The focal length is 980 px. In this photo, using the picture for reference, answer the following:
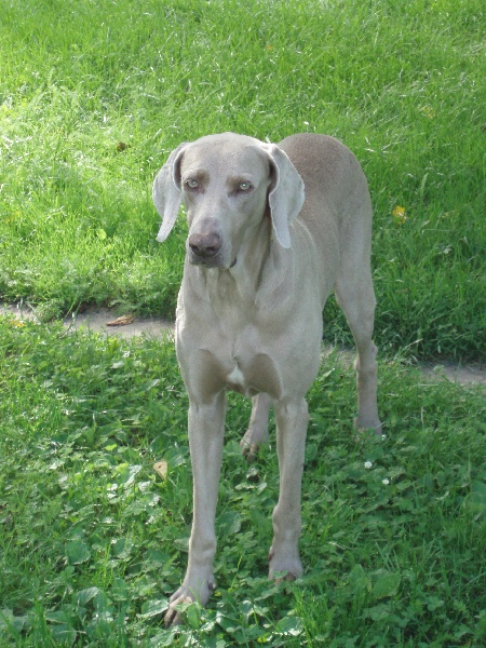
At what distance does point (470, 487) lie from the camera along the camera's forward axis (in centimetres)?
348

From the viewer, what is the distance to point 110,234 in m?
5.38

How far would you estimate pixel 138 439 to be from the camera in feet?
12.8

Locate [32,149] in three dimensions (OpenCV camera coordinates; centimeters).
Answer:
(-130, -108, 607)

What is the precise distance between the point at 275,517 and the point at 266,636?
1.42 ft

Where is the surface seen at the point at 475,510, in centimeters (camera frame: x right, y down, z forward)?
(79, 63, 330)

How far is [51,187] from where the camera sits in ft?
18.8

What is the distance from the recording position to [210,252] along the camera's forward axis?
2703 mm

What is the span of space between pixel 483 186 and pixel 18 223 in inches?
101

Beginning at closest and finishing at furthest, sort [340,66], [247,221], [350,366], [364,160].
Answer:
[247,221] < [350,366] < [364,160] < [340,66]

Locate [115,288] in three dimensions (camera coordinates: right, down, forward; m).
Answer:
(-0.66, -0.18, 5.01)

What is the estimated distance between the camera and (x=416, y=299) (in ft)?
15.2

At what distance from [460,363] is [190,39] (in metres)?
3.67

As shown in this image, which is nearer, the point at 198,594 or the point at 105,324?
the point at 198,594

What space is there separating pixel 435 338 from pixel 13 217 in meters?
2.48

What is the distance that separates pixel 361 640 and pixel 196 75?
4.68m

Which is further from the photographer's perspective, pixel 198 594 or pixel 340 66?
pixel 340 66

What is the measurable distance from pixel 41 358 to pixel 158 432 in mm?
782

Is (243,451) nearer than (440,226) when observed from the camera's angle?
Yes

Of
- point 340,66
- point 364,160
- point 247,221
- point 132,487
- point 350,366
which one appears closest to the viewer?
point 247,221

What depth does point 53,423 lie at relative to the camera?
3.89 meters

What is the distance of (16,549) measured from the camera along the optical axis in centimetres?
324

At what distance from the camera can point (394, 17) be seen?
7.09 m
